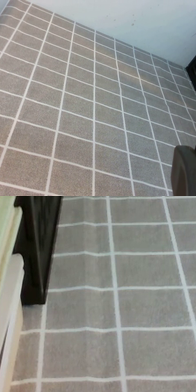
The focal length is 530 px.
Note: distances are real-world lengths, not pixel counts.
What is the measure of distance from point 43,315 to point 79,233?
0.10 metres

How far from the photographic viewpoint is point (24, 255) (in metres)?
0.33

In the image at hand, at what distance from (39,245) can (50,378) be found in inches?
3.31

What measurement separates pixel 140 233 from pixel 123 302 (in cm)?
8.2

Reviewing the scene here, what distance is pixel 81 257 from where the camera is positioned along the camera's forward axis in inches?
15.87

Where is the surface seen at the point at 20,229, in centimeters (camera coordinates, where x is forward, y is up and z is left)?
(31.0, 3.8, 4.5)

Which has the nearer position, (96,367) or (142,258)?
(96,367)

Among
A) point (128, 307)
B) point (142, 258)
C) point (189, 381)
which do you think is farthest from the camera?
point (142, 258)

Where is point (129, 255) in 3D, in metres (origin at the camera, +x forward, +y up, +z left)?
(0.405, 0.030, -0.024)

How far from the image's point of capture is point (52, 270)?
39.2 centimetres

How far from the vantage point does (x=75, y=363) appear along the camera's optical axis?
0.33 metres

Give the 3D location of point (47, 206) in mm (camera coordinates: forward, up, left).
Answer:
(376, 63, 36)

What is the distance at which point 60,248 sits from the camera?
0.41 metres

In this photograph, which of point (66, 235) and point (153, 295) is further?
point (66, 235)

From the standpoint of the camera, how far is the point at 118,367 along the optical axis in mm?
326

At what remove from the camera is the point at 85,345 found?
1.110 feet

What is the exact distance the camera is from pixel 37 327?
0.35m

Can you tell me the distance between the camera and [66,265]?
0.40 meters

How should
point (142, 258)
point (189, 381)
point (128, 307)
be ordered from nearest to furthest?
point (189, 381) < point (128, 307) < point (142, 258)

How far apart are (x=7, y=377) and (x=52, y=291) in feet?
0.30

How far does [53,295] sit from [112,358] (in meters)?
0.07

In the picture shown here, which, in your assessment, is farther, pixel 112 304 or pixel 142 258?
pixel 142 258

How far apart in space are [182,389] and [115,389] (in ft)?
0.13
